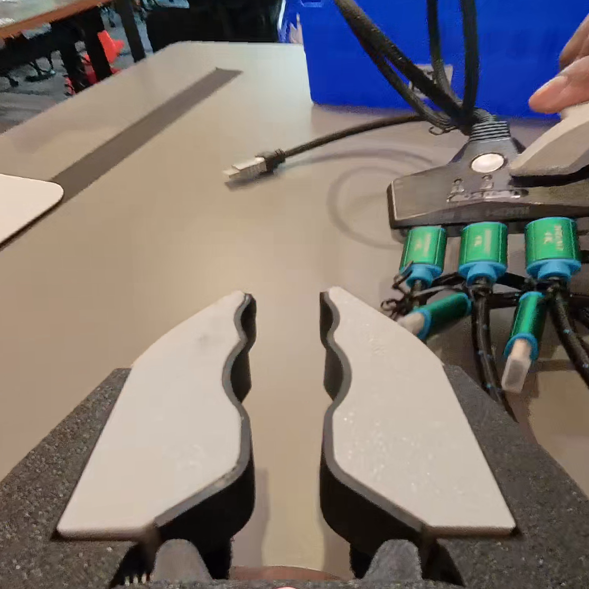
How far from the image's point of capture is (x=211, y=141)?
451 millimetres

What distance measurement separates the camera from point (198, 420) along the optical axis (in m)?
0.079

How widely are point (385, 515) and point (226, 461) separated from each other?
0.027 meters

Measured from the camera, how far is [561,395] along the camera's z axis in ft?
0.673

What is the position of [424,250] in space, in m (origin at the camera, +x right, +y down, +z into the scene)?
(0.059, -0.019, 0.195)

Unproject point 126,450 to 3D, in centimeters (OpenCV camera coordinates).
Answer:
(-3.0, 2.8, 7.3)

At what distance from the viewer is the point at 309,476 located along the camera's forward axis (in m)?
0.183

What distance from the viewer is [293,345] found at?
0.240 metres

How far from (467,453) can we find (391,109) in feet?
1.539

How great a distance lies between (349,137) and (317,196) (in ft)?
0.373

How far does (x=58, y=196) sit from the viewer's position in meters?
0.376

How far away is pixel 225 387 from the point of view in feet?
0.287

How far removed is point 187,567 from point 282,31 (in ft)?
3.123

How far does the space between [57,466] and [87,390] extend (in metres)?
0.172

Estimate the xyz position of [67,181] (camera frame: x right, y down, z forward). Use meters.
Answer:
(-0.213, -0.105, 0.406)

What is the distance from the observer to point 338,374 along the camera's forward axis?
0.098m

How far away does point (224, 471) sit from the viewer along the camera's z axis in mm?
69
